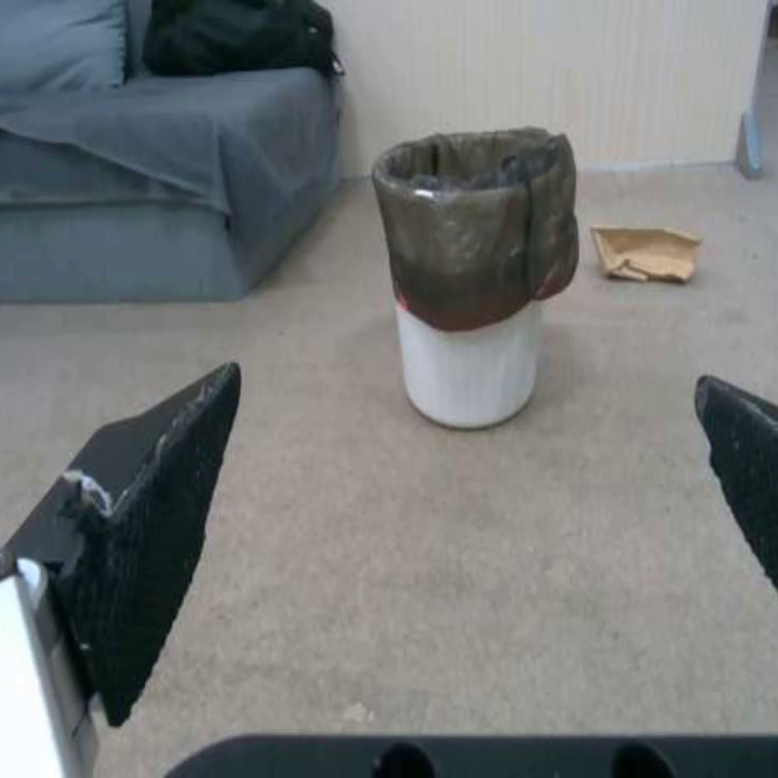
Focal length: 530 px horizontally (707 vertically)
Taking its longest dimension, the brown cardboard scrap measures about eighteen centimetres.
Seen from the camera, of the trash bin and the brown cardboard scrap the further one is the brown cardboard scrap.
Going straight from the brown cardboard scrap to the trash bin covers fifty-six centimetres.
